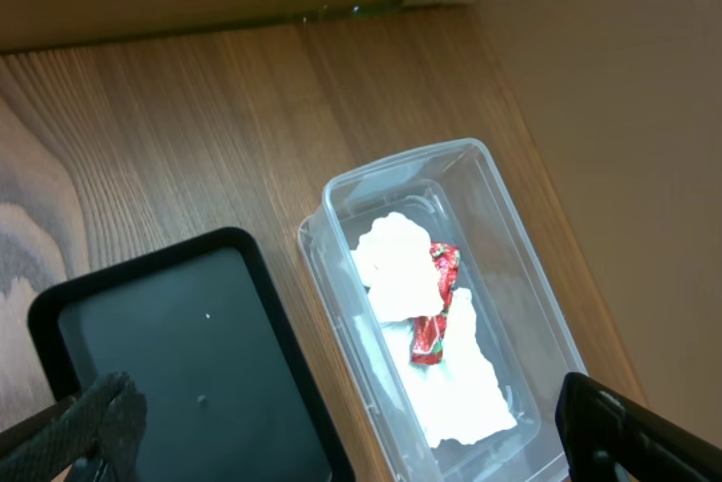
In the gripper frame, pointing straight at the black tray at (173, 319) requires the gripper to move down.
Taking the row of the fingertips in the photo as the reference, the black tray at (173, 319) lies above it.
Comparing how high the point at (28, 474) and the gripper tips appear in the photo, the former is lower.
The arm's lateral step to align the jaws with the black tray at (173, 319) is 162mm to the left.
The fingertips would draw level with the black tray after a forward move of 252mm.
